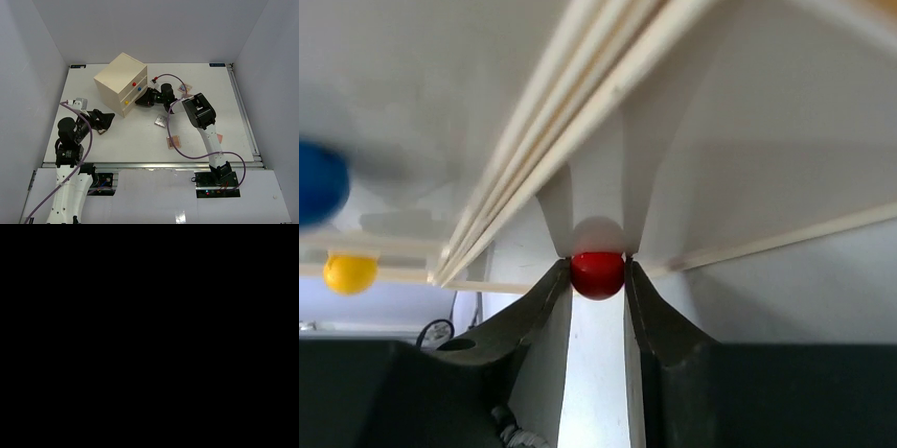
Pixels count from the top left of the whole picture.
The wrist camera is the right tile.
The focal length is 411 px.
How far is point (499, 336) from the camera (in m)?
0.080
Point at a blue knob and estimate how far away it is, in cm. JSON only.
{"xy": [305, 183], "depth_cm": 7.6}
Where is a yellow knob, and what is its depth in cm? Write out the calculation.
Position in the image: (350, 272)
Edge pixels: (322, 272), (375, 277)
Size in pixels = √((375 − 322)² + (277 − 272)²) = 53 px
True size ≈ 2.1 cm
Depth = focal length × true size ÷ size in pixels = 411 × 2.1 ÷ 53 = 16.3 cm
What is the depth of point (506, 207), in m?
0.098
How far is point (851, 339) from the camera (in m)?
0.095
